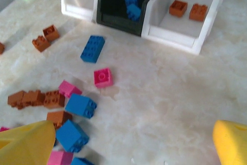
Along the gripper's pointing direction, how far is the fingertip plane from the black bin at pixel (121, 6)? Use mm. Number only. 394
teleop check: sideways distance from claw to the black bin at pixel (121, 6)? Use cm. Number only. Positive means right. -3.1
